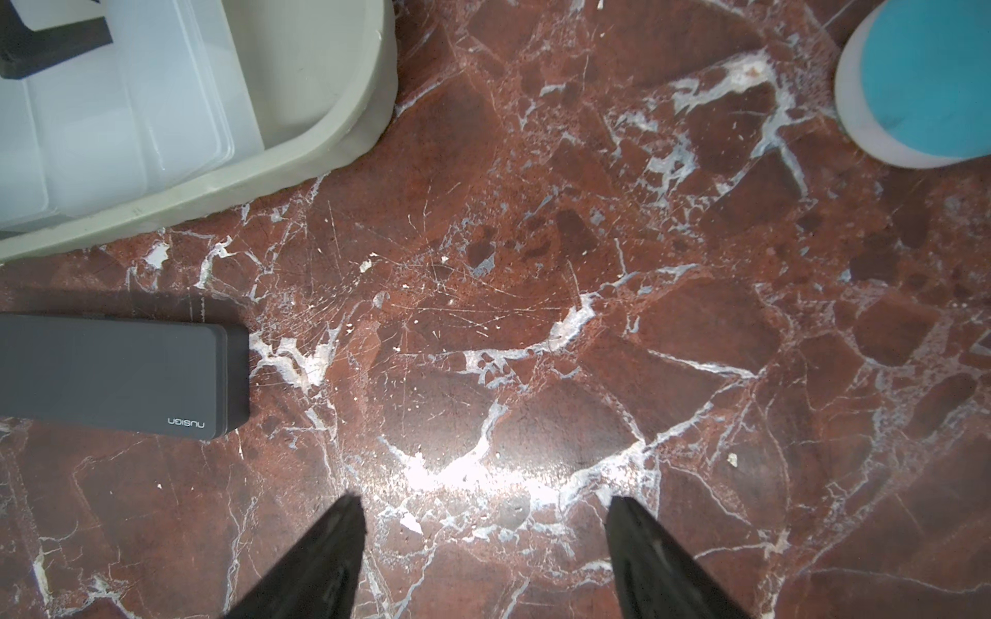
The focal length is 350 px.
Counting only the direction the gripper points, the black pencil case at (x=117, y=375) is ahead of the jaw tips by 12.0 cm.
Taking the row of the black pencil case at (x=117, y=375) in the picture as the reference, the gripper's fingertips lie below it.
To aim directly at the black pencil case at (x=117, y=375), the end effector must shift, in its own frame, down.
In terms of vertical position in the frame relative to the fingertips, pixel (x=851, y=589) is further down.
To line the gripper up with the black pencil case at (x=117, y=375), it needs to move 24.1 cm left.
